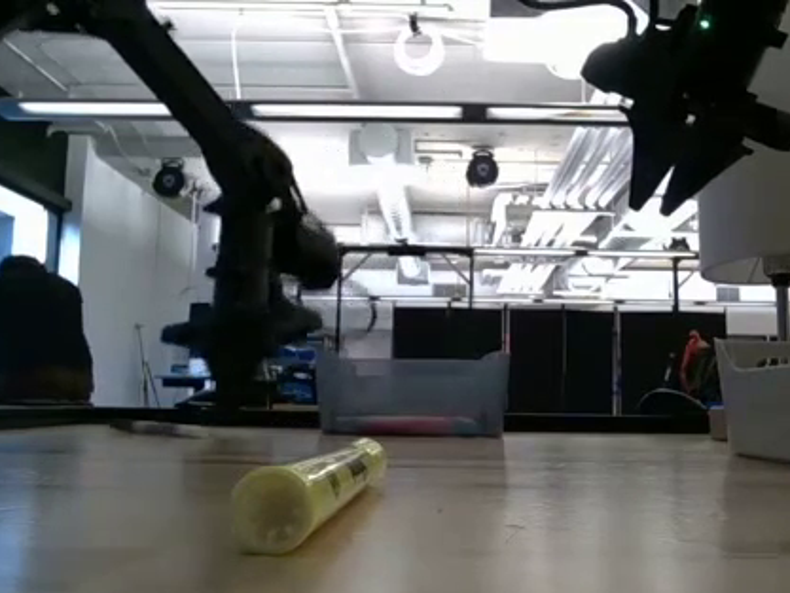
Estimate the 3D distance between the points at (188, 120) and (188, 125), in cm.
0.8
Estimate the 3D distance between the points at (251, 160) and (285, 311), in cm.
17.9
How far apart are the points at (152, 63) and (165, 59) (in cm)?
1.4
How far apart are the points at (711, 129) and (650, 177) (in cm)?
6.9
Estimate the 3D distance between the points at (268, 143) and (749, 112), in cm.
44.9
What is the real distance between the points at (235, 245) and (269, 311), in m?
0.103
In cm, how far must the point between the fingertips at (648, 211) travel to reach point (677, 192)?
2.6
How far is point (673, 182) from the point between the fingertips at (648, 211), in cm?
3.1
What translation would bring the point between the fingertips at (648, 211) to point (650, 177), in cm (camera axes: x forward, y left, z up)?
-3.4, 1.0, 1.9
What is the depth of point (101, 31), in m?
0.554
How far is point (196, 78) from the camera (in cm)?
59.5
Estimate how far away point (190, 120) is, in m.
0.603
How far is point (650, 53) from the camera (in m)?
0.468
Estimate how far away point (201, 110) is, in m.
0.598
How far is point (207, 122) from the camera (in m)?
0.601
